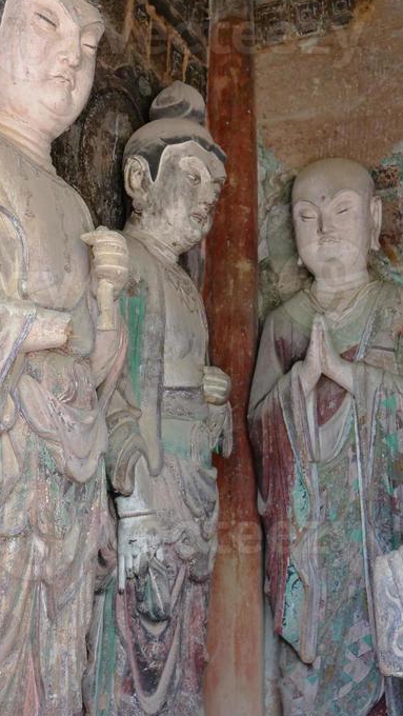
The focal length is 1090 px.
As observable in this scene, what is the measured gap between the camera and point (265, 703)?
17.0 ft

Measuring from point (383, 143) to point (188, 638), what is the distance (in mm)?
2951

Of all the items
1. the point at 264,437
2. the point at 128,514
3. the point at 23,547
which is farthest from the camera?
the point at 264,437

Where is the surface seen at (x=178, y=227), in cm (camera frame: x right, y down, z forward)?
(-11, -60, 504)

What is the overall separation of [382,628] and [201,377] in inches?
53.6

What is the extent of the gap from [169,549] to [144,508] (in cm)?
20

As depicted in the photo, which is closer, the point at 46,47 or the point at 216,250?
the point at 46,47

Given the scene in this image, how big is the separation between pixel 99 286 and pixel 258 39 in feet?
9.72

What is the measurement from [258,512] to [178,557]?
3.22 ft

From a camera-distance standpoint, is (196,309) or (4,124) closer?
(4,124)

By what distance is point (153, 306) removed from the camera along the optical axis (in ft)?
15.5

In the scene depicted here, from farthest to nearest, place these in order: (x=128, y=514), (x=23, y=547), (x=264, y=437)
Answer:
(x=264, y=437), (x=128, y=514), (x=23, y=547)

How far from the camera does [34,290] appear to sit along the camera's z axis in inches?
150

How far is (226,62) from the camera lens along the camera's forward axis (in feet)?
20.5

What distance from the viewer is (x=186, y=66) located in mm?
6020

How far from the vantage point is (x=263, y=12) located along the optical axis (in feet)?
21.2

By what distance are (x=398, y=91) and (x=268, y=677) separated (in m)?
3.20

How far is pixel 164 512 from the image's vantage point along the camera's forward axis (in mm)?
4494

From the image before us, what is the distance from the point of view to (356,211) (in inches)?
219

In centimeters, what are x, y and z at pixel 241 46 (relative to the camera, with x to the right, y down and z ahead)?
(23, -180, 627)

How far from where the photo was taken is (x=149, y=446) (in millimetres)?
4526

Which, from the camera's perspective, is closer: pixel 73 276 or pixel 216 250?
pixel 73 276

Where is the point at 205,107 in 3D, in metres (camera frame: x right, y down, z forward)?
(0.02, -1.38, 5.98)
